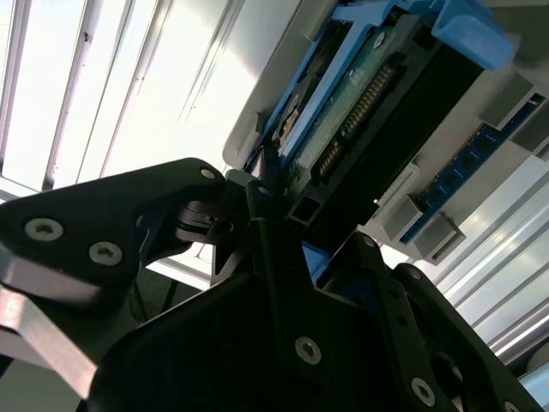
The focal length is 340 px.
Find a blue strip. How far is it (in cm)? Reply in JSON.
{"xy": [489, 137], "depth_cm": 24.1}
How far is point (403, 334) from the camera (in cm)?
8.0
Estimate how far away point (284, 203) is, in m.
0.119
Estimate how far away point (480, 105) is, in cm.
24.2
